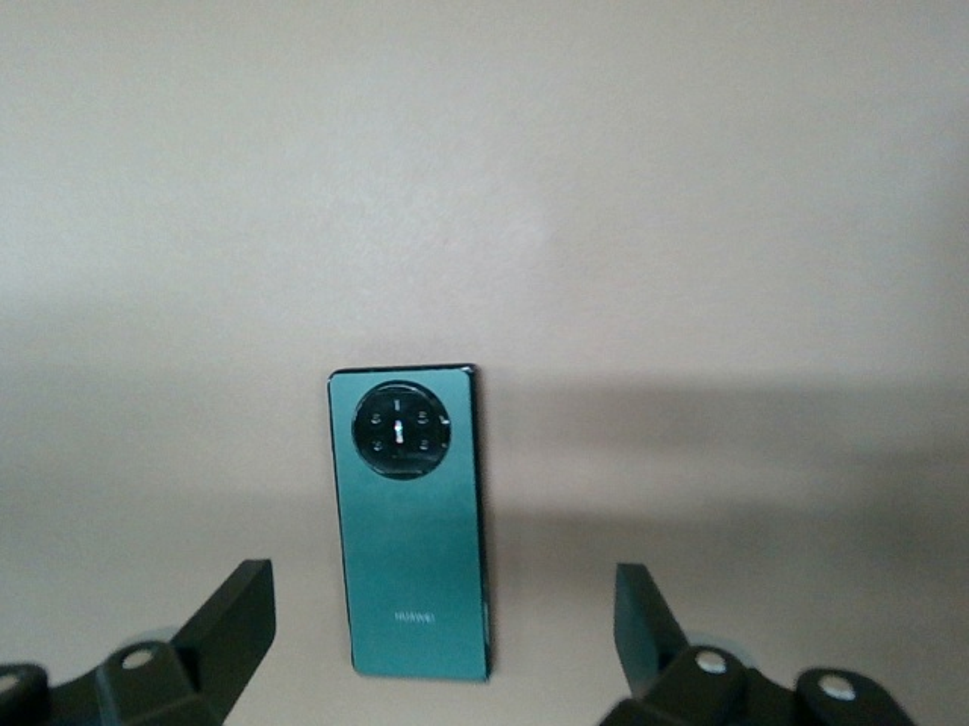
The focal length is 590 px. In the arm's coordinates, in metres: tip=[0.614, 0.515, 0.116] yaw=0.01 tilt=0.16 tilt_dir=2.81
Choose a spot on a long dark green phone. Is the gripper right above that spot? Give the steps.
Long dark green phone: at (414, 521)
Going straight down, the gripper lands at: (501, 470)
Error right in the picture: about -0.041 m
Error up in the picture: about -0.024 m
Picture right, in the arm's axes = (cos(yaw), sin(yaw)) = (cos(0.01), sin(0.01)) = (1.000, 0.010)
Picture up, in the arm's axes = (-sin(yaw), cos(yaw)) = (-0.010, 1.000)
Move = error right * picture right + error up * picture up = -0.041 * (1.000, 0.010) + (-0.024) * (-0.010, 1.000) = (-0.041, -0.024) m
New position = tip + move = (0.614, 0.515) + (-0.041, -0.024) = (0.573, 0.491) m
Length of the move = sqrt((-0.041)^2 + (-0.024)^2) = 0.048 m
Lined up (within 0.02 m)? 0.048 >= 0.02, so no
